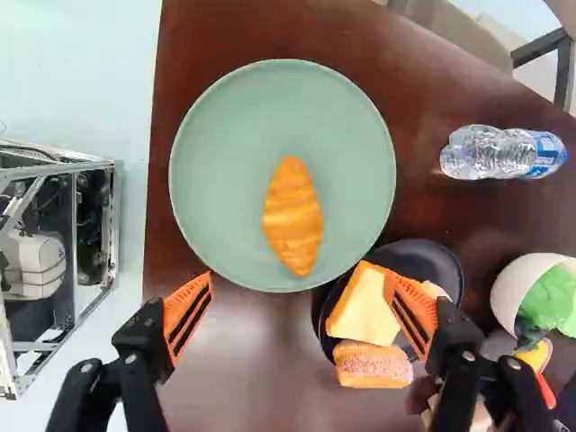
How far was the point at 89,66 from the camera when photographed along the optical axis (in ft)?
2.289

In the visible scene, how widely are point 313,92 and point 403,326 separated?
0.220 metres

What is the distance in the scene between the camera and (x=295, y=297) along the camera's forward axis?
0.309 m

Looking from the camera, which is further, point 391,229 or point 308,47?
point 391,229

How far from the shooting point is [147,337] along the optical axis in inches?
4.24

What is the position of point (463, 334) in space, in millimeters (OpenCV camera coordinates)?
(83, 54, 106)

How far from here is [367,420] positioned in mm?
441

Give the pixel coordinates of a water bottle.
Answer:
[490, 153]

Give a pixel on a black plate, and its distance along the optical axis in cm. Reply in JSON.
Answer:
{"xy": [442, 262], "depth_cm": 33.7}

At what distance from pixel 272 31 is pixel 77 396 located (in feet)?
0.956

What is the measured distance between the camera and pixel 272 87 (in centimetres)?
20.4

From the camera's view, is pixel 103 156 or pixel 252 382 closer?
pixel 252 382

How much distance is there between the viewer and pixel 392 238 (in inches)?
12.28

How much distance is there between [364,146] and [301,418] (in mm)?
472

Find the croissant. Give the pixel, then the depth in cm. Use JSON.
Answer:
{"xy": [293, 216], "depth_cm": 22.2}

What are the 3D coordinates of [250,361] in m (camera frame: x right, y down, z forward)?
(-0.069, 0.203, 0.326)

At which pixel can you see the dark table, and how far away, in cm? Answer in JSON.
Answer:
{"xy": [225, 361], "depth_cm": 31.5}

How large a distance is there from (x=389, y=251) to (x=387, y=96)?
198 mm

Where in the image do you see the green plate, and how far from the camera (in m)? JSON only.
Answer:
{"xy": [209, 144], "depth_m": 0.210}

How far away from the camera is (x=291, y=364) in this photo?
1.134ft

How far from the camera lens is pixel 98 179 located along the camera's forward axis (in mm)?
763

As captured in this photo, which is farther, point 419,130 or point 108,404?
point 419,130
